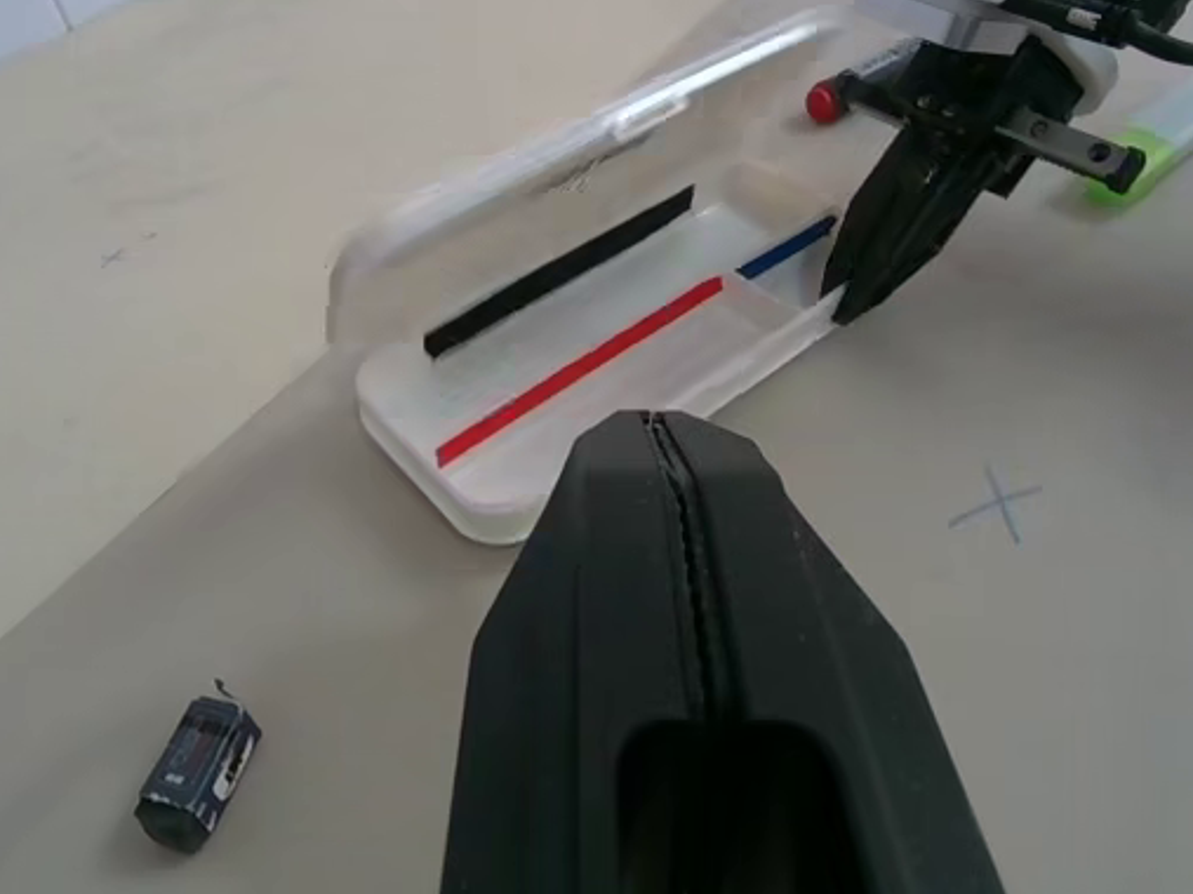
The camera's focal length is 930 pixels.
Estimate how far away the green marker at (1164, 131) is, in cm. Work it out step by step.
Physical size ≈ 2.9 cm
Endpoints: (1145, 109), (1185, 155)
Size in pixels = √((1185 - 1145)² + (155 - 109)²) = 61 px
Depth = focal length × physical size / size in pixels = 930 × 2.9 / 61 = 44.2 cm
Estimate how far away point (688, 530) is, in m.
0.072
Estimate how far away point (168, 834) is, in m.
0.232
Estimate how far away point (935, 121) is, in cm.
32.8
